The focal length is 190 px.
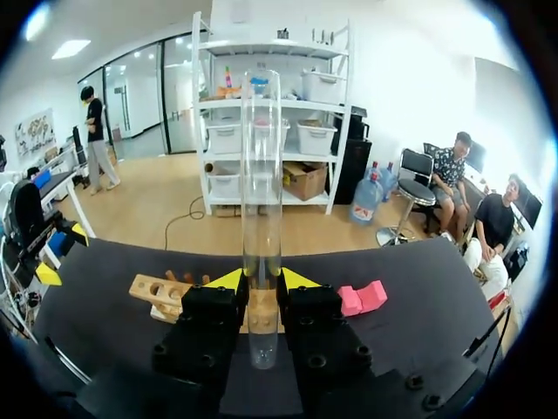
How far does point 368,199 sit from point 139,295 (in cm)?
165.2

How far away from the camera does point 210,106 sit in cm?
114.7

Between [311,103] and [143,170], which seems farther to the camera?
[143,170]

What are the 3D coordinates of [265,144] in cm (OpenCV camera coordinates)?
(-0.1, -2.7, 8.1)

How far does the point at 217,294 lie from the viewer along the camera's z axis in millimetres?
73

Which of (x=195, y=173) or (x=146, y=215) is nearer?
(x=146, y=215)

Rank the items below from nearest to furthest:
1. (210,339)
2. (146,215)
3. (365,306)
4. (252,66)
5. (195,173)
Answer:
(210,339)
(365,306)
(252,66)
(146,215)
(195,173)

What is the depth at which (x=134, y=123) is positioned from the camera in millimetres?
3143

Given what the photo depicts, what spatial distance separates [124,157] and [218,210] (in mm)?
3277

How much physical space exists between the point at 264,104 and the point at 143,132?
15.991 feet

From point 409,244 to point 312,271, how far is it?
0.296 m

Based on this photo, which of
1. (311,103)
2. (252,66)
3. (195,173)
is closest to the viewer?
(311,103)

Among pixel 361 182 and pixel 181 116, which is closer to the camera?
pixel 361 182

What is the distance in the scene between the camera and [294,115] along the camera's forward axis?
1620 mm

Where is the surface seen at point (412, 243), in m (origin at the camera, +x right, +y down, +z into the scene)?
(0.395, 0.111, 0.379)

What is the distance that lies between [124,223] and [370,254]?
2094 millimetres

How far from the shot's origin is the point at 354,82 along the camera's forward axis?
1.395 meters

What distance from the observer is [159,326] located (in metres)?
0.212

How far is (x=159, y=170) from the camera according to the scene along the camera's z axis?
2.505m

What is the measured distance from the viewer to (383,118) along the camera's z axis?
156.6 centimetres

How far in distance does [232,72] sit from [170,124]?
2106 mm

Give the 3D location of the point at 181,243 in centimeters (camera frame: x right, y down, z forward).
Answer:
(-70.7, 33.5, 137.7)

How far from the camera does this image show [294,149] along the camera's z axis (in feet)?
4.754
